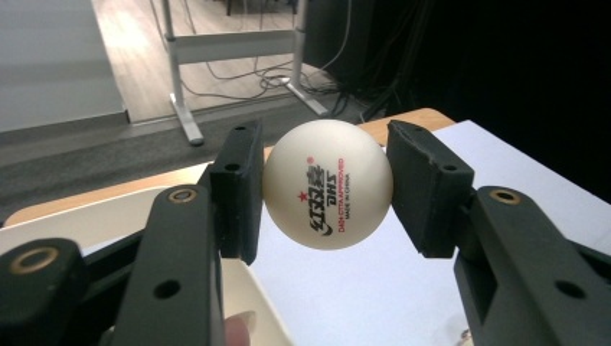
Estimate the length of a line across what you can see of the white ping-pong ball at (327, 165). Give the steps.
True size: about 4.3 cm
Opposite edges: (327, 120), (327, 248)
Apparent size = 248 - 120 = 128 px
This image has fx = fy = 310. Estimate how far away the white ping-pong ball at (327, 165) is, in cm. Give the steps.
Distance = focal length * true size / apparent size = 310 * 4.3 / 128 = 10.4 cm
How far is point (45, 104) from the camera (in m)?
1.486
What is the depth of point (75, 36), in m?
1.395
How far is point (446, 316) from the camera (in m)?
0.333
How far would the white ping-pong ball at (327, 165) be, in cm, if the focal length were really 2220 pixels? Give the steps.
Distance = focal length * true size / apparent size = 2220 * 4.3 / 128 = 74.6 cm
